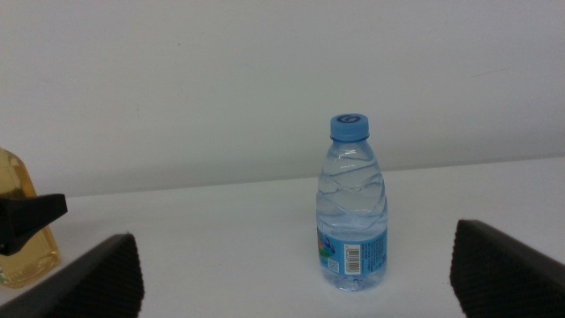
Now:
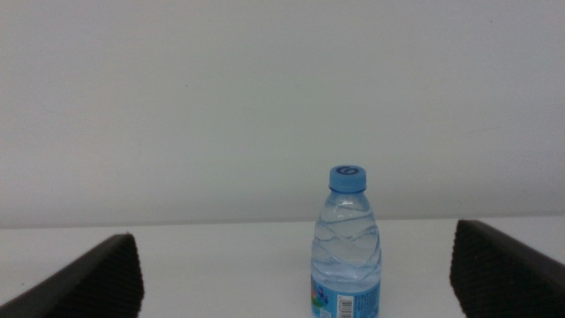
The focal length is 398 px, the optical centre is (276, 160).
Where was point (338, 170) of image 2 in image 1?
[339, 119]
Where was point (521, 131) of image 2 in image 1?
[528, 71]
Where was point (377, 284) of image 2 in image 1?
[384, 232]
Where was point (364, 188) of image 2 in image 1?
[366, 136]
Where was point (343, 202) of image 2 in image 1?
[346, 152]
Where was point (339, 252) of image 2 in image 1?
[344, 202]
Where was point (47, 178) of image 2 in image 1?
[49, 149]
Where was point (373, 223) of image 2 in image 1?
[378, 171]
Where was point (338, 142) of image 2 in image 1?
[340, 95]
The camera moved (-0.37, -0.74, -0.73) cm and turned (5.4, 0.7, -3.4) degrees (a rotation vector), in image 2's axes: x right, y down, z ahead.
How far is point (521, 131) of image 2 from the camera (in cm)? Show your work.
Same point in image 1: (528, 71)
Lens distortion: small
Corrected for the turn = (528, 71) rotated by (-5.4, -0.7, 3.4) degrees = (521, 125)
Shift in y = 125 - 131 = -6 px, too small to triangulate
Depth ≈ 61.3 cm
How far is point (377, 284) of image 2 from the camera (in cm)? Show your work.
Same point in image 1: (384, 232)
Lens distortion: small
Corrected for the turn = (384, 232) rotated by (-5.4, -0.7, 3.4) degrees = (376, 278)
Shift in y = 278 - 284 = -6 px, too small to triangulate
Depth ≈ 35.1 cm
